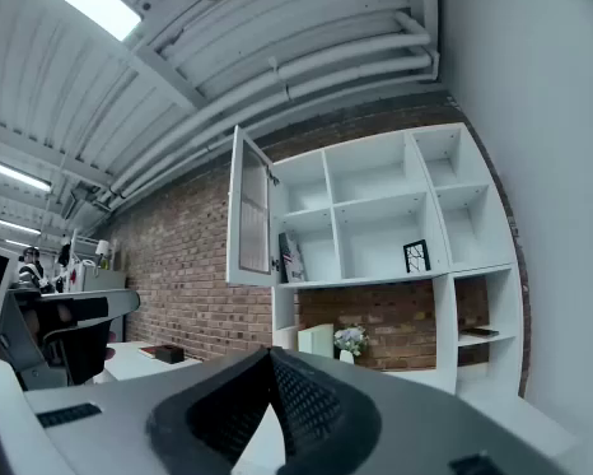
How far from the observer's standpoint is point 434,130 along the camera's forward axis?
2.444 feet

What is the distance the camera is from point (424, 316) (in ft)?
2.677

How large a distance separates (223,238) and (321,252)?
75.4 centimetres

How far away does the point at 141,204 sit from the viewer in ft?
6.604

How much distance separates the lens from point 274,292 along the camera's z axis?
2.580 ft

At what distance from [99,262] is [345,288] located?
2.441m

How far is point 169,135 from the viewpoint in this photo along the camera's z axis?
51.19 inches

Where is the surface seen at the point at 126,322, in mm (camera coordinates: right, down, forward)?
(-1891, 940, 1543)

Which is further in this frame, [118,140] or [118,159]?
[118,159]

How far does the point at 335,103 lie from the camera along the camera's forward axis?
1320 millimetres

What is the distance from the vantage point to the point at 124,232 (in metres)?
2.037

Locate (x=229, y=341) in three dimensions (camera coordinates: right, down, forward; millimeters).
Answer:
(-426, 681, 1096)

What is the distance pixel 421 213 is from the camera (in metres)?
0.804

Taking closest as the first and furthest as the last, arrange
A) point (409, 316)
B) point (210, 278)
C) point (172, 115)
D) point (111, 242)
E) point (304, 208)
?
point (409, 316) → point (304, 208) → point (210, 278) → point (172, 115) → point (111, 242)

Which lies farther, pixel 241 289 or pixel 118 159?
pixel 118 159

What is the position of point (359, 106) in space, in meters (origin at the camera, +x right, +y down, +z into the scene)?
(0.484, -0.976, 1.286)

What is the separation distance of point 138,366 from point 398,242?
1638 millimetres

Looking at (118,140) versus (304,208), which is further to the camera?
(118,140)

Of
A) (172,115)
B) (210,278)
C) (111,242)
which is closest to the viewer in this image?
(210,278)

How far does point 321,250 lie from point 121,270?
2.488 m

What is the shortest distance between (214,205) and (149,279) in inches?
40.63

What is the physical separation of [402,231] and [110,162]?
315.7 cm

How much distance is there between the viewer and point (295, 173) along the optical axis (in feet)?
3.418
